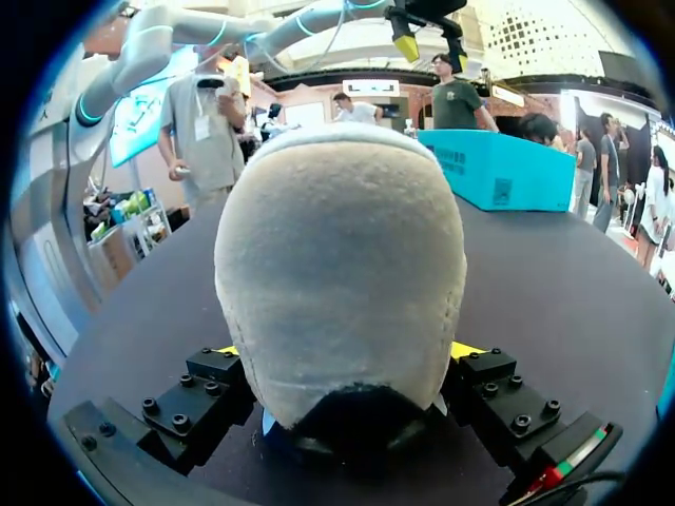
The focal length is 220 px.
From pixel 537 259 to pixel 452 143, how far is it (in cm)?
30.7

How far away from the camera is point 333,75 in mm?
4469

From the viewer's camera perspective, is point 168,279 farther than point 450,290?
Yes

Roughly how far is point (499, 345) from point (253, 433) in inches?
6.33

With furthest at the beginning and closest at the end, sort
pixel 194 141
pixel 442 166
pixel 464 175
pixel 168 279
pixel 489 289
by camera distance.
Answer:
pixel 194 141 → pixel 442 166 → pixel 464 175 → pixel 168 279 → pixel 489 289

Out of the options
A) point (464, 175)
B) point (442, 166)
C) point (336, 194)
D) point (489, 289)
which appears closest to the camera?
point (336, 194)

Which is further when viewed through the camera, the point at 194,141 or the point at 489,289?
the point at 194,141

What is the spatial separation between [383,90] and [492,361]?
6.604 meters

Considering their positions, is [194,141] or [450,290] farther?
[194,141]

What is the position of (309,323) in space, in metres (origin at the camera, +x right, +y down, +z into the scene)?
(-0.010, 0.015, 0.049)

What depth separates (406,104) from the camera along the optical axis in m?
4.907

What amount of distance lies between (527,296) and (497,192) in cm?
23.9

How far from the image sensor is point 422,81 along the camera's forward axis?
454.4 centimetres

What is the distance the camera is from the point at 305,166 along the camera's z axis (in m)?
0.047

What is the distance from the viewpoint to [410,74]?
175.08 inches

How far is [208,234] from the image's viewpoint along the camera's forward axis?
0.343 metres

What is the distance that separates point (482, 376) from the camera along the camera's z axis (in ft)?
0.199

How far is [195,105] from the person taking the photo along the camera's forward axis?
0.646 m

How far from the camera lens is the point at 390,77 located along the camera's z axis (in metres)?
4.527

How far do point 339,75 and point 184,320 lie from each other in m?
6.631

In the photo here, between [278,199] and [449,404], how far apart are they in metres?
0.098

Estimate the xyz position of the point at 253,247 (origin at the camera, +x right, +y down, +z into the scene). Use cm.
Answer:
(-2.3, -0.3, 4.9)

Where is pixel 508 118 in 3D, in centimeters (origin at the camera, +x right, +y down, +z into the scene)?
(431.6, -387.0, 401.8)
